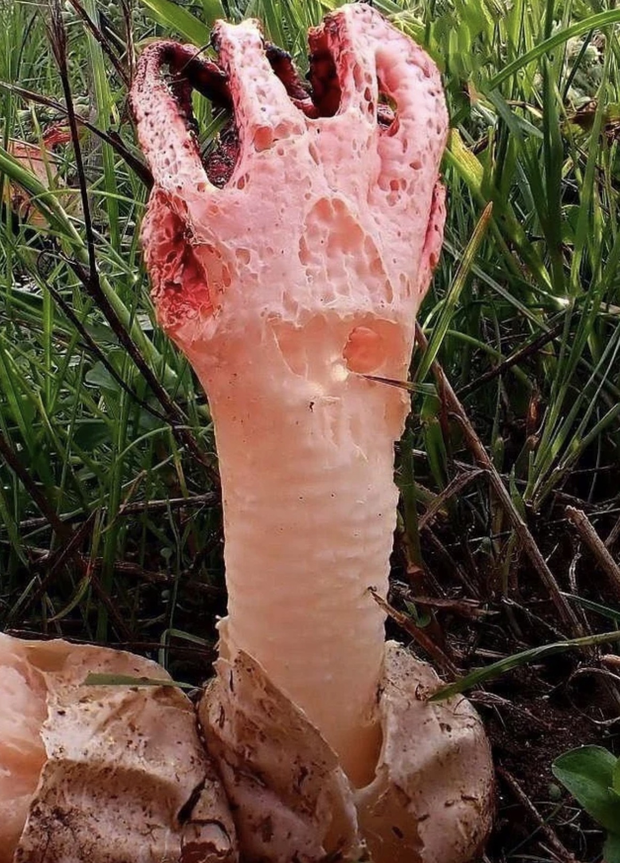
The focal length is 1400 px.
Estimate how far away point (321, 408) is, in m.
0.155
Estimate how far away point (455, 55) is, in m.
0.203
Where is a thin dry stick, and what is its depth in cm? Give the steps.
Pixel: (501, 494)
Edges: (415, 325), (579, 636)
Size in pixels = √((579 - 415)² + (636 - 325)²) = 352 px
Actual size ≈ 4.7 cm
Depth = focal length · actual size / size in pixels = 1400 · 4.7 / 352 = 18.7 cm
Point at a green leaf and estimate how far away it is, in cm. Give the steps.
Pixel: (131, 681)
Edges: (86, 679), (195, 687)
Size in pixels = √((195 - 86)² + (687 - 679)²) = 109 px
Actual size ≈ 1.3 cm
Depth = focal length · actual size / size in pixels = 1400 · 1.3 / 109 = 16.7 cm
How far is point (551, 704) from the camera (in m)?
0.196
